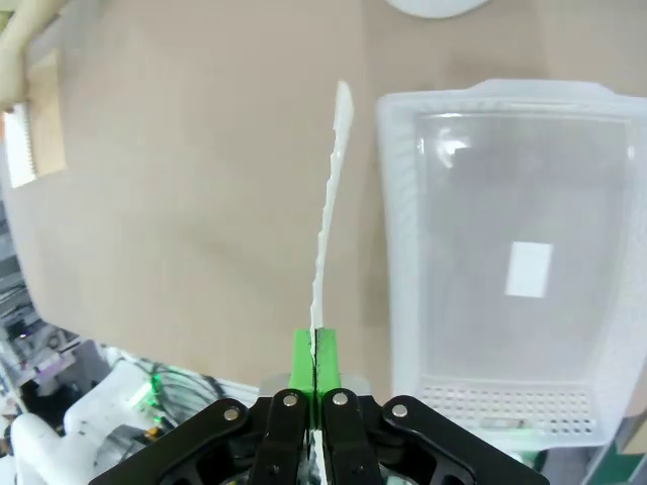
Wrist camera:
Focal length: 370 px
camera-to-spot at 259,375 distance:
45.3 cm
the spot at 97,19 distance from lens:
35.8 cm
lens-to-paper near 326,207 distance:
32.4 cm
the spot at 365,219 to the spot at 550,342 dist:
21.4 cm
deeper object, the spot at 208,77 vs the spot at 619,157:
the spot at 208,77
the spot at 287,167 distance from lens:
33.6 cm
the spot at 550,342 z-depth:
29.6 cm
